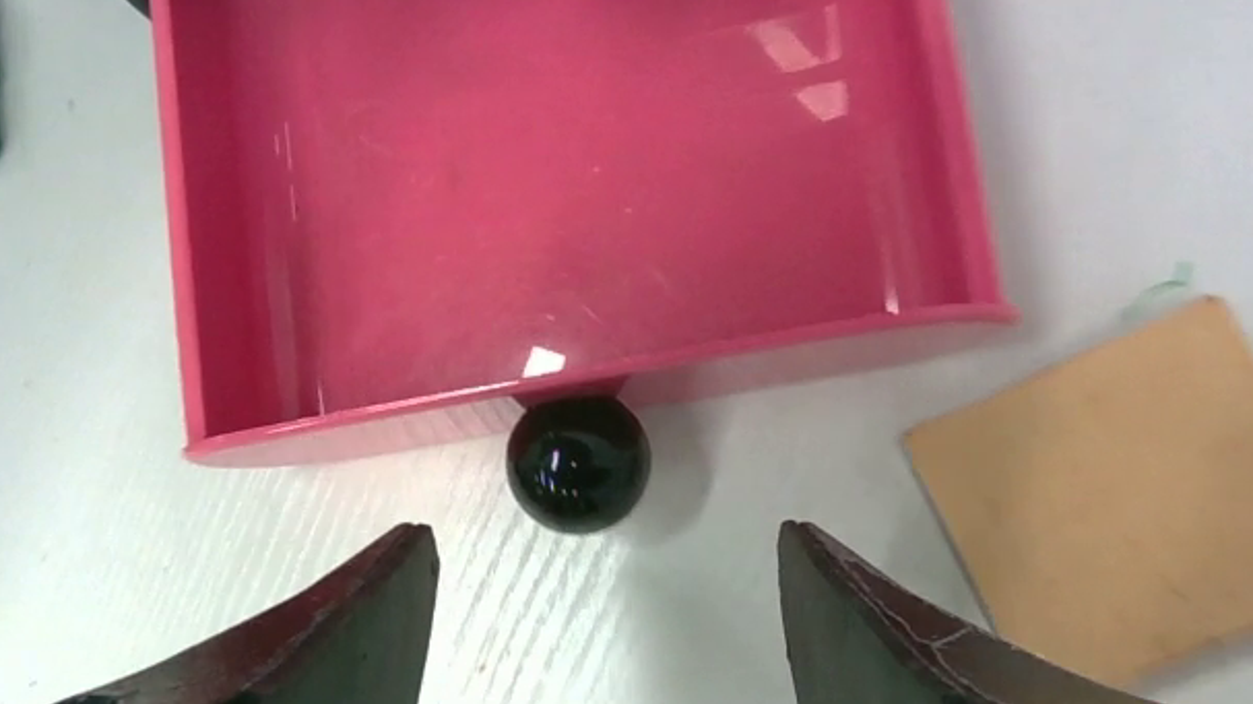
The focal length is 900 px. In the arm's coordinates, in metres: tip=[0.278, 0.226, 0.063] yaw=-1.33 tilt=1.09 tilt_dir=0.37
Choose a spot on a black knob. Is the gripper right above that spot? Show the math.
Black knob: pixel (574, 446)
Where the gripper would land: (665, 556)
Error right in the picture ~ -0.013 m
Error up in the picture ~ 0.020 m
Picture right, in the arm's axes = (cos(yaw), sin(yaw)) = (cos(-1.33), sin(-1.33)) = (0.238, -0.971)
Picture up, in the arm's axes = (-sin(yaw), cos(yaw)) = (0.971, 0.238)
Move = error right * picture right + error up * picture up = -0.013 * (0.238, -0.971) + 0.020 * (0.971, 0.238) = (0.016, 0.017) m
Target = tip + move = (0.278, 0.226) + (0.016, 0.017) = (0.294, 0.243) m
Distance to move = sqrt(0.016**2 + 0.017**2) = 0.023 m
Lined up (within 0.02 m)? 0.023 >= 0.02, so no
